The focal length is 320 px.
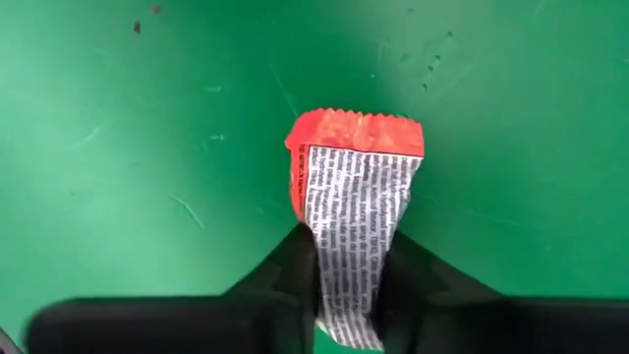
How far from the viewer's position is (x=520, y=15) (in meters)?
0.082

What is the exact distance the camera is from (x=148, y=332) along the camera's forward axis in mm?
36

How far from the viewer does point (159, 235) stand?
4.45 inches

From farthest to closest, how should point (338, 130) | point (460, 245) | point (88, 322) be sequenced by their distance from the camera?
point (460, 245)
point (338, 130)
point (88, 322)

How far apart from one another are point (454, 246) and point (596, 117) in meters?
0.054

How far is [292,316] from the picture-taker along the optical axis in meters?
0.052

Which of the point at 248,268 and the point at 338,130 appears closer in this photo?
the point at 338,130

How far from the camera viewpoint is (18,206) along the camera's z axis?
0.114 m

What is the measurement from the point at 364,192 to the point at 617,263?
0.091 meters

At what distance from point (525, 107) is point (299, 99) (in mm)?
64

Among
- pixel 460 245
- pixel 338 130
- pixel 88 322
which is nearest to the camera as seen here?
pixel 88 322

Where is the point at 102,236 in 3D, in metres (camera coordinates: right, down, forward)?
(-0.077, 0.022, 0.115)

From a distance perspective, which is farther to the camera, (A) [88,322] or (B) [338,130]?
(B) [338,130]

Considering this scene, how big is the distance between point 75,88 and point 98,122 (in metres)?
0.012

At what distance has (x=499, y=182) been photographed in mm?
97

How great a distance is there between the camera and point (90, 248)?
4.63 inches

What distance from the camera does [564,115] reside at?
89mm

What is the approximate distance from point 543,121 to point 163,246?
128 millimetres

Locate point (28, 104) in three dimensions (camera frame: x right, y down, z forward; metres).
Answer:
(-0.091, -0.023, 0.101)

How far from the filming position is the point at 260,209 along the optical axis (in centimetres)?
10.6

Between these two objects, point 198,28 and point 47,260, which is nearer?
point 198,28

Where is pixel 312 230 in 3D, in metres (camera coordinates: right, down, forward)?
(0.000, 0.014, 0.085)

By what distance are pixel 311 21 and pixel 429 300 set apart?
7.4 cm
